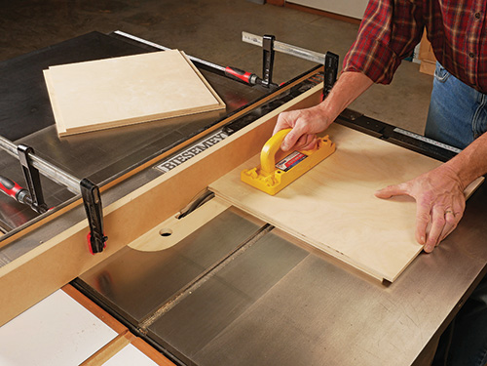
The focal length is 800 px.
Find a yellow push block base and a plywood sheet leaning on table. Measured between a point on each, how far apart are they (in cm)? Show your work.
Yellow push block base: pixel (284, 166), depth ≈ 160.2 cm
Plywood sheet leaning on table: pixel (345, 202), depth ≈ 154.4 cm
Gap in the image plane ≈ 13.3 cm
Depth gap = 160.2 - 154.4 = 5.8 cm
Straight-line distance = sqrt(gap in the image plane^2 + depth gap^2) = sqrt(13.3^2 + 5.8^2) = 14.5 cm
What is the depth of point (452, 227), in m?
1.496
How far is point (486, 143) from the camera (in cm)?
159.5
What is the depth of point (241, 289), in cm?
138.9
